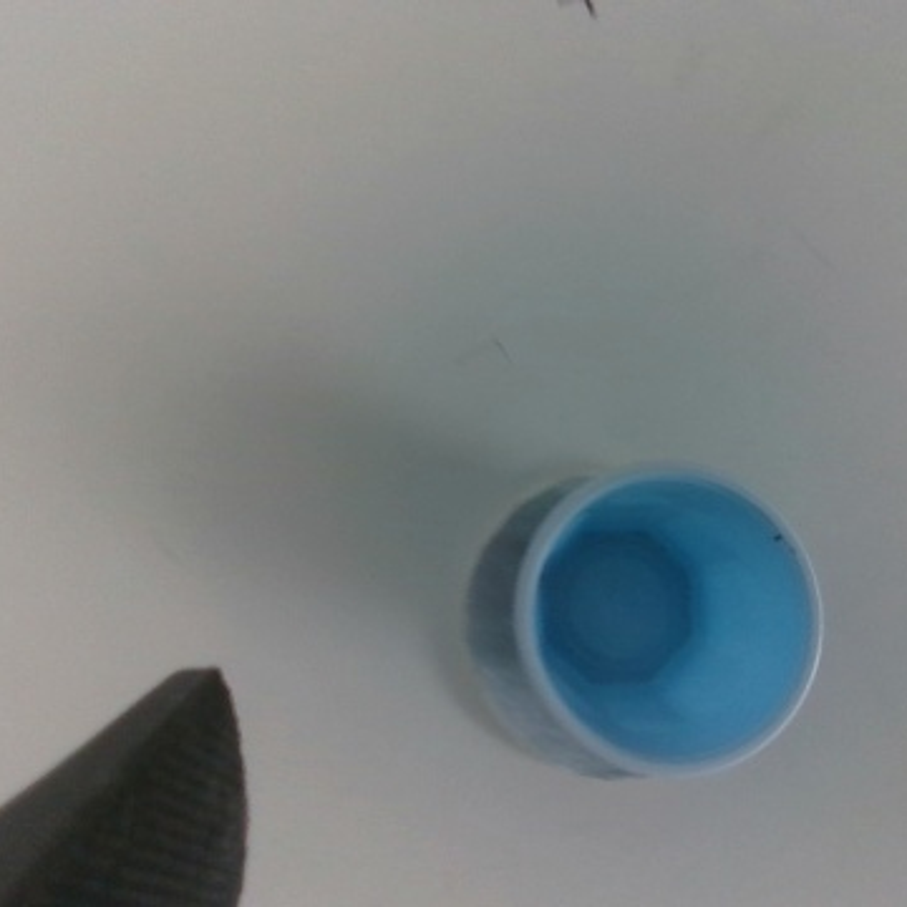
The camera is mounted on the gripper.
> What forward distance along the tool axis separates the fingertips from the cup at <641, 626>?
Still 19.1 centimeters.
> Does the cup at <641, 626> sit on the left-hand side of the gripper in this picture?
No
